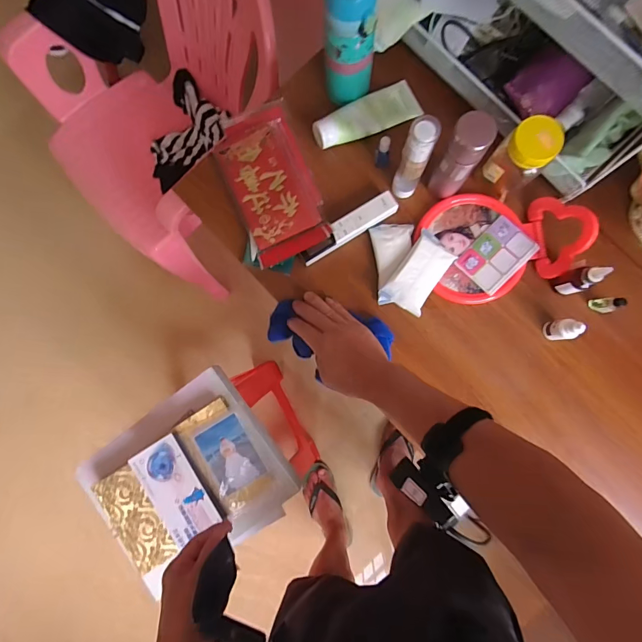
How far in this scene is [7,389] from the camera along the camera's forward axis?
4.861 feet

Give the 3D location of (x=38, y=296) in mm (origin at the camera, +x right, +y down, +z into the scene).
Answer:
(-1190, -103, 1658)

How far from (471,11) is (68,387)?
1750 mm

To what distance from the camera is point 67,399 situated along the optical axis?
1578mm

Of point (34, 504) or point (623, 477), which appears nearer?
point (623, 477)

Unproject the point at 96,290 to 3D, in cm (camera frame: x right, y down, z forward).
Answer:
(-96.6, -13.3, 169.8)

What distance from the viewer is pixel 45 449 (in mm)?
1535

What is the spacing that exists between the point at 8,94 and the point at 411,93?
1719 millimetres

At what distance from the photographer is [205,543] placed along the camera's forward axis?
0.48 meters

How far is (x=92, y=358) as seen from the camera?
5.345ft

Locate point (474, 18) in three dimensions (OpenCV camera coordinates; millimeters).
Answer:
(210, -413, 539)

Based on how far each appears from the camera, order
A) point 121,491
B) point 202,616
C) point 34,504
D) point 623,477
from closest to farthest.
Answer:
point 202,616, point 623,477, point 121,491, point 34,504

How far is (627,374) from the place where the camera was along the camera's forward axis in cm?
53.1

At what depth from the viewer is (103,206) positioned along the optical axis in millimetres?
914

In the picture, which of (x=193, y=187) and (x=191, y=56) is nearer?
(x=193, y=187)

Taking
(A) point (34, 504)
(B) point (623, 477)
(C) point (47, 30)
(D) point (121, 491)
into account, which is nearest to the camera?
(B) point (623, 477)

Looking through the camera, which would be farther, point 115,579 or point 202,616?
point 115,579

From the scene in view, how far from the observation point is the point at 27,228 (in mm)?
1703

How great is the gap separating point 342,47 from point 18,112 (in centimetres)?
170.5

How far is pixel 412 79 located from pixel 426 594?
28.28 inches

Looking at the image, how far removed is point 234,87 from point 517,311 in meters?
0.74

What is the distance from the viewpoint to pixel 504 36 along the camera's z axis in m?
0.55

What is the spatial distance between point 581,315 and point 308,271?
1.236ft
